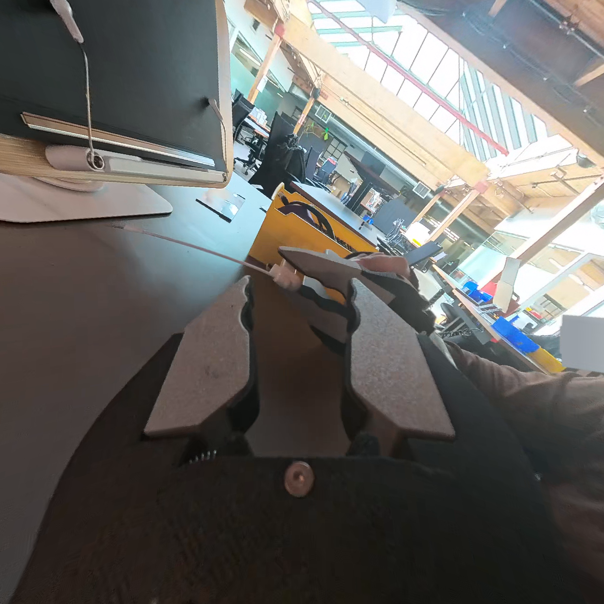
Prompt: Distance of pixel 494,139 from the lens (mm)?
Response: Approximately 4984 mm

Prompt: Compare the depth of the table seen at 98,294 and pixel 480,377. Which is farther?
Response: Pixel 480,377

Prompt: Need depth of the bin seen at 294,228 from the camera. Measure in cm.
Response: Approximately 39.5 cm

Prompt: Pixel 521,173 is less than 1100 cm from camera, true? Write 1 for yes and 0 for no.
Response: 1

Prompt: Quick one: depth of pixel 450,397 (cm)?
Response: Approximately 7.0 cm

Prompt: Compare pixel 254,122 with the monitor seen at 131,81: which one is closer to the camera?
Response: The monitor seen at 131,81

